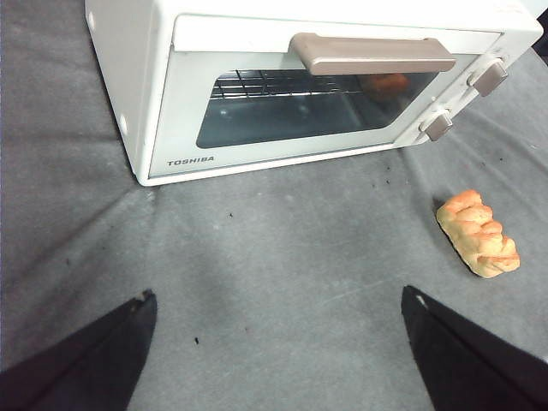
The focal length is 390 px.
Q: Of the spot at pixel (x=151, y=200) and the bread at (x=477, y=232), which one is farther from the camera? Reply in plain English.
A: The bread at (x=477, y=232) is further away.
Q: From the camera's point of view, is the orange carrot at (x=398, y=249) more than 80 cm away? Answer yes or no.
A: I don't see any orange carrot in this image.
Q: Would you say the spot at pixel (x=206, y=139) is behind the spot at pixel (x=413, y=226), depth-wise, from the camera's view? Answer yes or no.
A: No.
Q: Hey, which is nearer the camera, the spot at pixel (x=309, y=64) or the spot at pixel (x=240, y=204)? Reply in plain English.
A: The spot at pixel (x=309, y=64) is closer.
